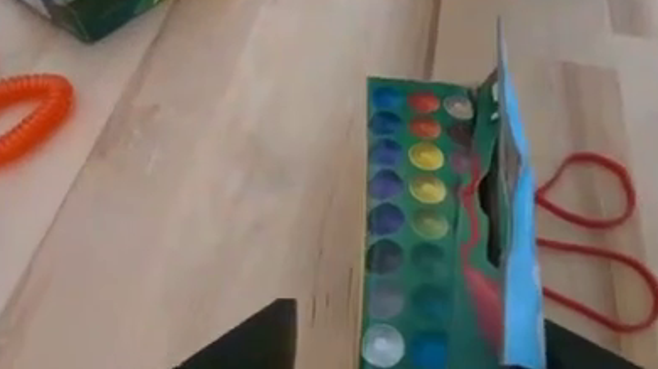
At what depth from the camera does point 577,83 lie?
0.874 feet

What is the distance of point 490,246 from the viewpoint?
0.288 ft

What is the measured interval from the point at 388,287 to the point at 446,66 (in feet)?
0.67

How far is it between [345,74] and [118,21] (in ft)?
0.38

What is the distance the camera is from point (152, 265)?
0.669 feet

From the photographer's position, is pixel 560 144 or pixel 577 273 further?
pixel 560 144

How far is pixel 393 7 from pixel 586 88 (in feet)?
0.35

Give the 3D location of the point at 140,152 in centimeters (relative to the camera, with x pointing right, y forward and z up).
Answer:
(-7.9, 23.7, 1.3)

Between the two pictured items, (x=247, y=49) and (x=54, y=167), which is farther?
(x=247, y=49)

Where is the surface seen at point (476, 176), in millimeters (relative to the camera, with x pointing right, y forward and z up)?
(27, 97, 1)

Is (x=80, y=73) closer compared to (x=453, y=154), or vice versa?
(x=453, y=154)

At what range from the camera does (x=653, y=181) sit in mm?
231

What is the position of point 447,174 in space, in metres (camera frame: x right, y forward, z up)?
(0.022, 0.099, 0.002)

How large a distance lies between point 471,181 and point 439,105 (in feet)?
0.07

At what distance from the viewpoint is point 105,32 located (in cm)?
27.9

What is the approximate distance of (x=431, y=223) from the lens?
9.4cm

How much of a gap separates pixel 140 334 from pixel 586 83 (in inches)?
9.10

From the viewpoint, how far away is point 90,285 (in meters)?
0.20

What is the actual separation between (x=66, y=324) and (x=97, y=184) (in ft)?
0.20

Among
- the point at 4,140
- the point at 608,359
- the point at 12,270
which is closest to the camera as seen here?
the point at 608,359

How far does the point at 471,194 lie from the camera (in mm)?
95

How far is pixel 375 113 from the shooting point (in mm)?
108

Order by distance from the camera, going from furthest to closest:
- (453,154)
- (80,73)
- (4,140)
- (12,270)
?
(80,73) → (4,140) → (12,270) → (453,154)
